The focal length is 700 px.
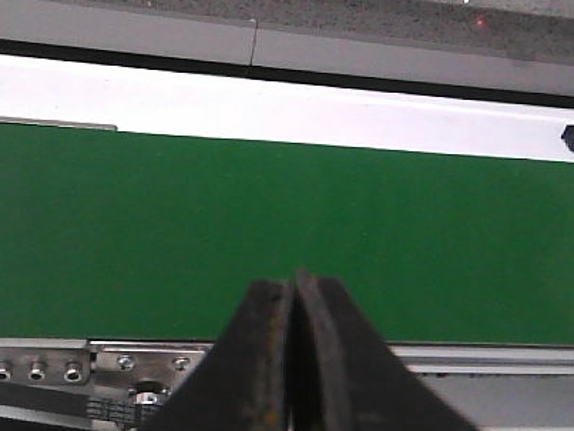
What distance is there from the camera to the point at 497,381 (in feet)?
1.368

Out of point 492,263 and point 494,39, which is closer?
point 492,263

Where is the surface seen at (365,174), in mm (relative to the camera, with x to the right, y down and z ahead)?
(48, -25, 427)

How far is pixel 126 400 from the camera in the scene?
1.041 ft

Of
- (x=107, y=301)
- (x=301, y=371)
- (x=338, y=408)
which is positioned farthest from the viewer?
(x=107, y=301)

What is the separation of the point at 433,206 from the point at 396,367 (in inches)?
13.24

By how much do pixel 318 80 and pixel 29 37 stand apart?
0.814 feet

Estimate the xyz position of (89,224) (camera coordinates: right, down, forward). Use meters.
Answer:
(-0.101, 0.005, 0.360)

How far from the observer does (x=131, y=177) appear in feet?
1.281

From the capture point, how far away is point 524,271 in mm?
388

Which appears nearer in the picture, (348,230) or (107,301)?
(107,301)

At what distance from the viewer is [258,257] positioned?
1.192ft

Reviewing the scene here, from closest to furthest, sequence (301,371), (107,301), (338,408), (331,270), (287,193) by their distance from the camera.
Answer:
(338,408), (301,371), (107,301), (331,270), (287,193)

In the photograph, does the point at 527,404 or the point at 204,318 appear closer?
the point at 204,318

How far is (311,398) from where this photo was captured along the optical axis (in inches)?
4.09

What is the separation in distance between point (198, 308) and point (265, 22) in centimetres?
31.9

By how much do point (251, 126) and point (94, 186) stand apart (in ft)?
0.668

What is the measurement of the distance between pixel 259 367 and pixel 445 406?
0.023 meters

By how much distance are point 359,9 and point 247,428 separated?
539mm

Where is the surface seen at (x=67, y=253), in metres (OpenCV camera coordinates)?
(-0.107, 0.018, 0.344)

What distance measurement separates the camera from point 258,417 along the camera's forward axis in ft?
0.249

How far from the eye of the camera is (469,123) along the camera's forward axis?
24.25 inches

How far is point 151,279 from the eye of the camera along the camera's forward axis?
1.119 feet
